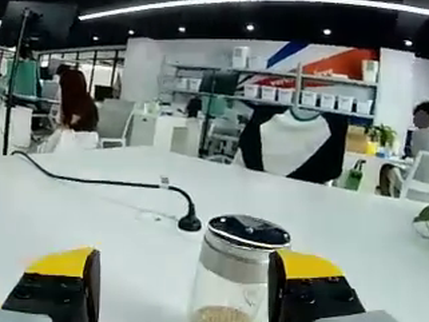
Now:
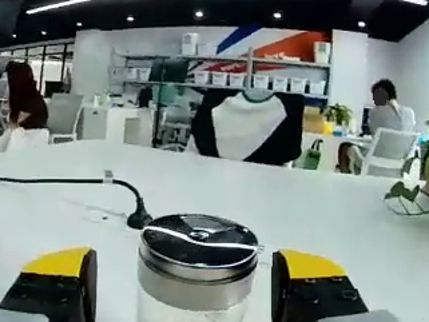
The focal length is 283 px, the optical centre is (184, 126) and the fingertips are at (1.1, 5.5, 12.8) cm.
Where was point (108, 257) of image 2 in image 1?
[160, 253]
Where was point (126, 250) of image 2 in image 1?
[176, 248]
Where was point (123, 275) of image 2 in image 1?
[174, 270]
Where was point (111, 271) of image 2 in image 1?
[161, 267]
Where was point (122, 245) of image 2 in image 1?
[173, 243]
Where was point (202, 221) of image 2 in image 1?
[250, 221]
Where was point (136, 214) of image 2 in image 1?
[187, 218]
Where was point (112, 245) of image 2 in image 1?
[164, 243]
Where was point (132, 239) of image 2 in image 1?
[184, 239]
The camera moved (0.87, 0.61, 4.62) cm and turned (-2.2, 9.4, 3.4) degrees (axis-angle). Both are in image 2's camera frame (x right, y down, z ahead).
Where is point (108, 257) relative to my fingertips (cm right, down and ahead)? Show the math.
Match in image 1: (160, 253)
Lens distortion: too large to triangulate
Depth ≈ 28.6 cm
Right of the camera ≈ -8.5 cm
Down from the camera ≈ 14.8 cm
From the fingertips = (right, down, depth) − fingertips = (-8.5, 14.8, 28.6) − (1.1, 5.5, 12.8) = (-9.6, 9.3, 15.8) cm
Is that point where the fingertips would close? no
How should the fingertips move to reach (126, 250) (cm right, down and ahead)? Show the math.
Match in image 1: (176, 248)
Lens distortion: too large to triangulate
Depth ≈ 30.8 cm
Right of the camera ≈ -6.9 cm
Down from the camera ≈ 14.8 cm
From the fingertips = (right, down, depth) − fingertips = (-6.9, 14.8, 30.8) − (1.1, 5.5, 12.8) = (-8.0, 9.3, 18.0) cm
Is that point where the fingertips would close? no
